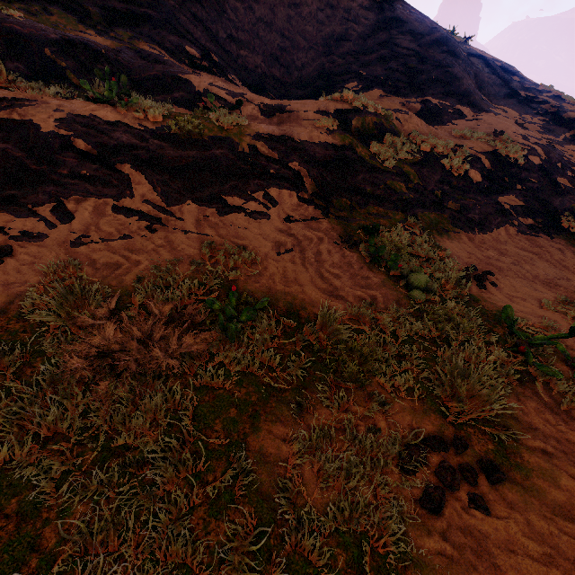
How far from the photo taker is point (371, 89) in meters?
11.0

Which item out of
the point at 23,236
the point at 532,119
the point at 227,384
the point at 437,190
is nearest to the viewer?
the point at 227,384

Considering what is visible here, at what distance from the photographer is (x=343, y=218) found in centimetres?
553

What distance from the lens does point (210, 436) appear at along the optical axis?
209 cm

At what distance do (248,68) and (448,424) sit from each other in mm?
12282

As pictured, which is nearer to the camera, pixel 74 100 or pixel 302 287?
pixel 302 287

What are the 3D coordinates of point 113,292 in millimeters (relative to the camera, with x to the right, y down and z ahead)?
(-1926, 55, 3186)

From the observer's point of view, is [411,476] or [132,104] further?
[132,104]

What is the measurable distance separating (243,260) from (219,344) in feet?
4.84

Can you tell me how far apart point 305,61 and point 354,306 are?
12.3 m

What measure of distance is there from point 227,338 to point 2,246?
9.07 ft

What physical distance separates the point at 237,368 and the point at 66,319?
1.61m

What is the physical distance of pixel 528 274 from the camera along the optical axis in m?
5.51

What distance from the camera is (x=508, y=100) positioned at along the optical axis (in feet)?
42.5

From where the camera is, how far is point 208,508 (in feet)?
5.62

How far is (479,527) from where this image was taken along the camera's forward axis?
182 centimetres

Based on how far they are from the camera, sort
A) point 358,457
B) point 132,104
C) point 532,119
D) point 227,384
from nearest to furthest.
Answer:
point 358,457, point 227,384, point 132,104, point 532,119

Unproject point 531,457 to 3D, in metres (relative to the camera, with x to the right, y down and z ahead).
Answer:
(1.92, 1.34, 2.27)

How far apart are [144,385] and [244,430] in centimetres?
87

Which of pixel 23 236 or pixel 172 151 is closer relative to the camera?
pixel 23 236

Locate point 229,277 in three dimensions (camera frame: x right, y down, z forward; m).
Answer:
(-0.74, -0.13, 3.66)

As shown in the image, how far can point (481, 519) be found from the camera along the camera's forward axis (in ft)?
6.07

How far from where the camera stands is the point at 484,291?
471cm
